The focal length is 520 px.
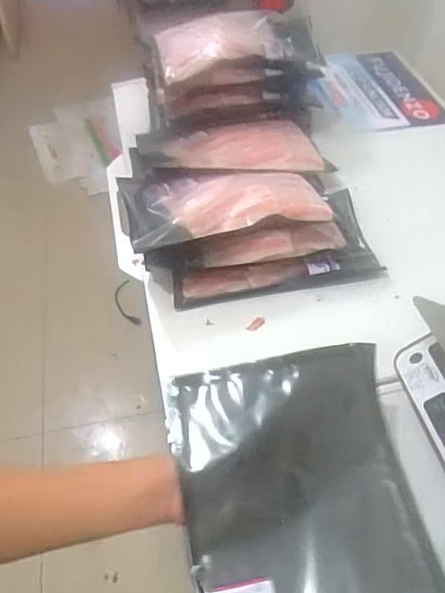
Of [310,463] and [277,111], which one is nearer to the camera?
[310,463]

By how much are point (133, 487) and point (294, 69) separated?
736 mm

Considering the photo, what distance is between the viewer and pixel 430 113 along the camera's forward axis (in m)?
0.968

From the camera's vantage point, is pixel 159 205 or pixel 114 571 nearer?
pixel 159 205

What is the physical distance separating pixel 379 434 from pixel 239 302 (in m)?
0.285

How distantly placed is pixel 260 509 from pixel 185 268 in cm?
35.4

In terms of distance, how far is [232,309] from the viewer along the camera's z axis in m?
0.694

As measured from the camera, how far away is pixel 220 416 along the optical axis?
475 mm

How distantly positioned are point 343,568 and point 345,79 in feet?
3.164

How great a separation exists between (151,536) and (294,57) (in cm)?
127.3

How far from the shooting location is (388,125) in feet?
3.197

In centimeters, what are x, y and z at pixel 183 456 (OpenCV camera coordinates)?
(-3.5, 14.6, 46.9)

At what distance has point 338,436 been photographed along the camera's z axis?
18.66 inches

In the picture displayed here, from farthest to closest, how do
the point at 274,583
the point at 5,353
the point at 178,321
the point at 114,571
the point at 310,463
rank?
the point at 5,353 > the point at 114,571 > the point at 178,321 > the point at 310,463 > the point at 274,583

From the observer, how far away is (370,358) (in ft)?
1.579

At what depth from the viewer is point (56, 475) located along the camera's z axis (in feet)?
1.520

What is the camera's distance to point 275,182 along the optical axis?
767mm

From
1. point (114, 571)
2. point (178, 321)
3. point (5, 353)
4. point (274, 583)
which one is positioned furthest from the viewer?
point (5, 353)

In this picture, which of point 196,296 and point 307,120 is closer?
point 196,296

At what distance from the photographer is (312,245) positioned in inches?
28.38

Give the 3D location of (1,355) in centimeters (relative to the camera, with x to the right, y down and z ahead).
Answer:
(-97.4, 26.0, 230.9)

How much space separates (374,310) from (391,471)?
0.940ft

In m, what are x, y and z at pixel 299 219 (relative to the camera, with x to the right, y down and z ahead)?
(0.105, -0.105, 0.709)
